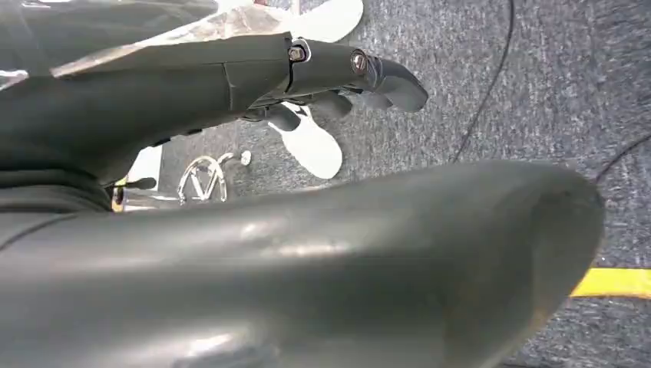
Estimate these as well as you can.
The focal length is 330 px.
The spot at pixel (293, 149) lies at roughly 853 millimeters from the camera.
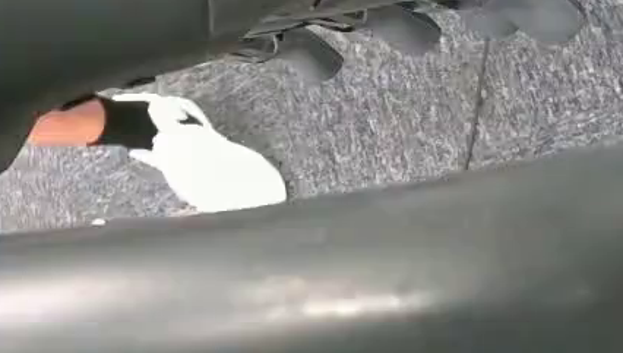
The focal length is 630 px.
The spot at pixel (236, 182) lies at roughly 849 millimeters from the camera.
